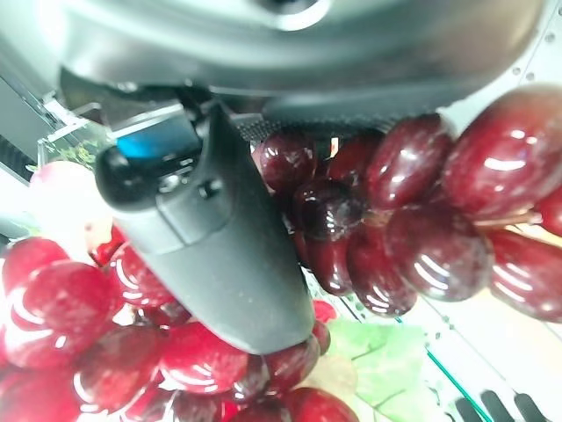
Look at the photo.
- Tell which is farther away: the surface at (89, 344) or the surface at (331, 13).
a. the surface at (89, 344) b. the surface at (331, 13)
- a
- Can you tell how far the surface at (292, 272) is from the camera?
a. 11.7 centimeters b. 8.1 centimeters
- b
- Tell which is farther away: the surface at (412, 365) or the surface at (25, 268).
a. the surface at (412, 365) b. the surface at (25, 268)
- a
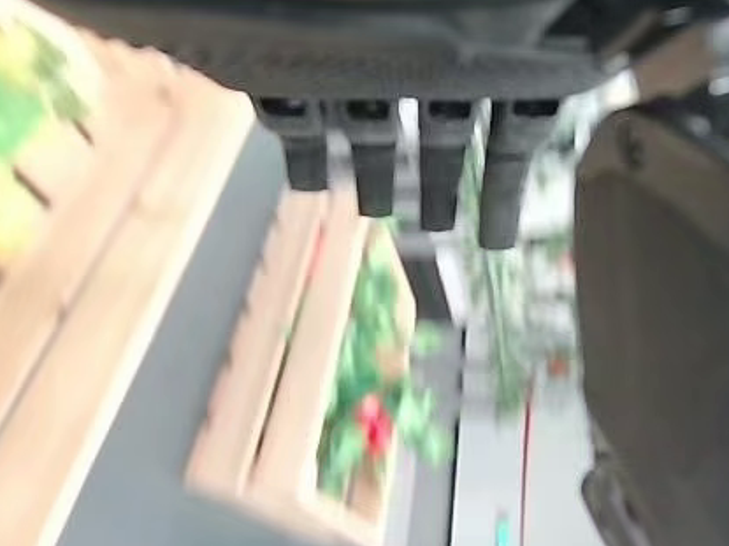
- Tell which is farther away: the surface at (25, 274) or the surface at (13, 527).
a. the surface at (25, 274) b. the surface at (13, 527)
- a
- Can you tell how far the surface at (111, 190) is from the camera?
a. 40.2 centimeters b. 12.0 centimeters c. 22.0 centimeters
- a
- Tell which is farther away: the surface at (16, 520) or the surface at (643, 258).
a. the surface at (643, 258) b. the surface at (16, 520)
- b
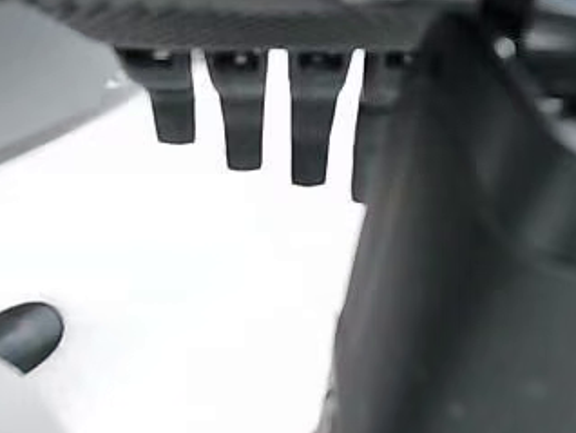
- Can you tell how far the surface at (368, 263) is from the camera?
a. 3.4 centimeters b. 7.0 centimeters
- b
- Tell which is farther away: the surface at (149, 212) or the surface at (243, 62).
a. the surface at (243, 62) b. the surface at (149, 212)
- b
